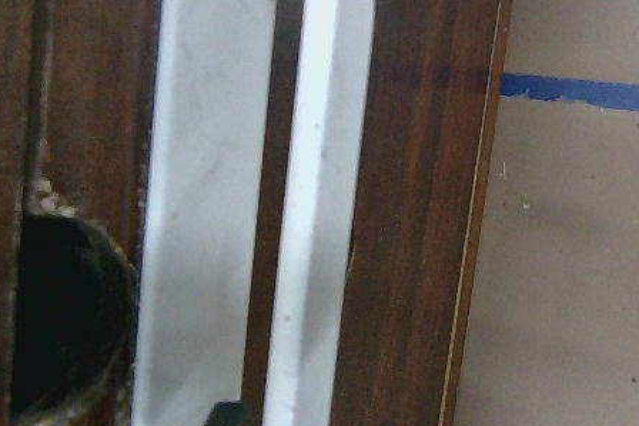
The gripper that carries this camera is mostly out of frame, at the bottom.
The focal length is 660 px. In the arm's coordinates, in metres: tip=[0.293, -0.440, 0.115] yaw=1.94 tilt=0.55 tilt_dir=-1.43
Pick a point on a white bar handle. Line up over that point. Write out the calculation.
White bar handle: at (338, 14)
Where the gripper would land: (578, 321)
Gap right in the picture ≈ 0.006 m, after correcting for the viewing angle (in raw pixels, the point is left of the landing spot)
Gap up in the picture ≈ 0.085 m
Picture right, in the arm's axes = (cos(yaw), sin(yaw)) = (cos(1.94), sin(1.94)) = (-0.361, 0.933)
Picture up, in the arm's axes = (-sin(yaw), cos(yaw)) = (-0.933, -0.361)
Move = gap right · picture right + gap up · picture up = 0.006 · (-0.361, 0.933) + 0.085 · (-0.933, -0.361) = (-0.081, -0.025) m
Goal = tip + move = (0.293, -0.440) + (-0.081, -0.025) = (0.212, -0.465) m
Distance to move = √((-0.081)² + (-0.025)²) = 0.085 m
Lined up before the move (within 0.02 m)? 0.085 ≥ 0.02, so no
